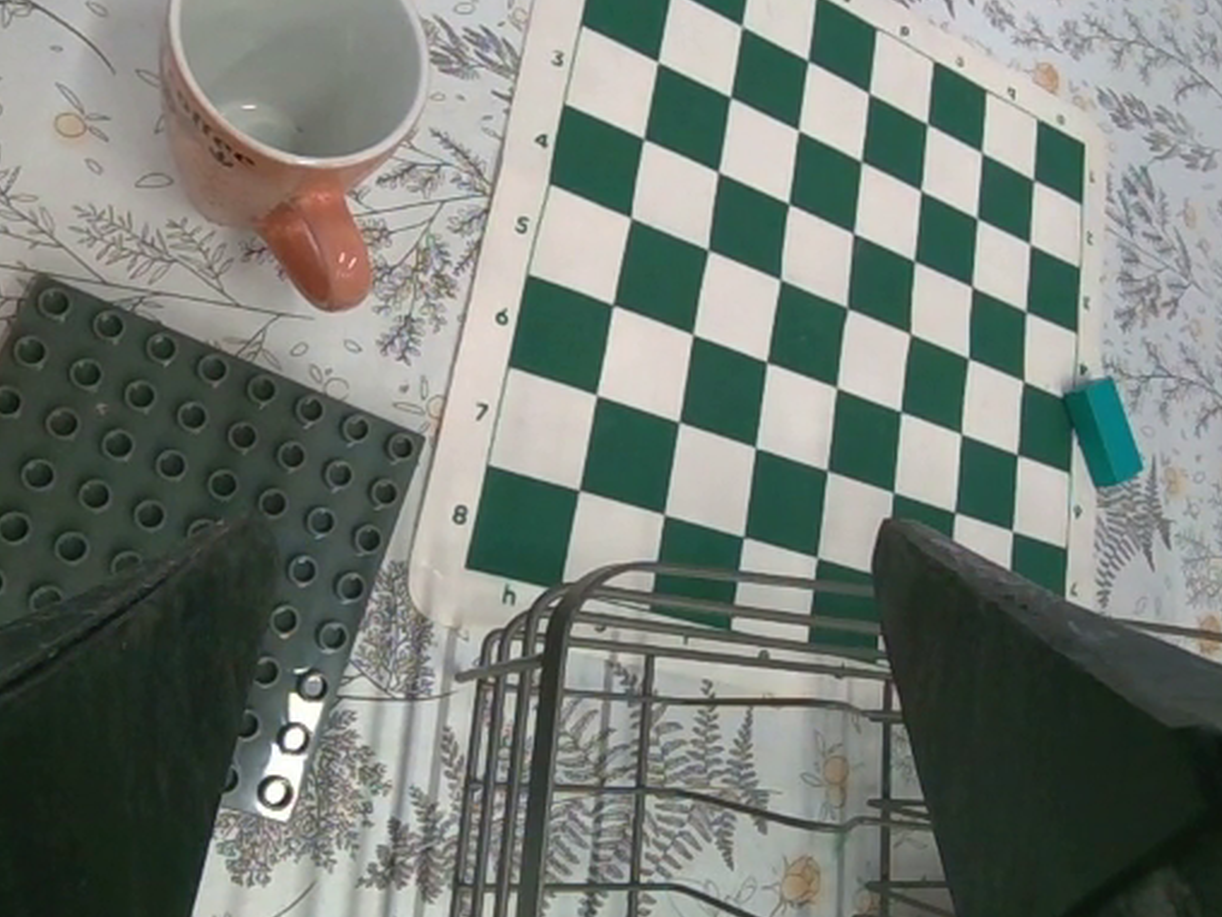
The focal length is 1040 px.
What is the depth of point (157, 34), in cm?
33.9
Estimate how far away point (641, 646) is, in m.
0.375
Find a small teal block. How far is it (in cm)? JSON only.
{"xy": [1095, 400], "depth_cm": 50.0}
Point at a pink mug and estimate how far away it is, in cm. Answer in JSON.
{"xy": [294, 39], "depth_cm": 31.6}
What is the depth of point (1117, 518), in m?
0.514
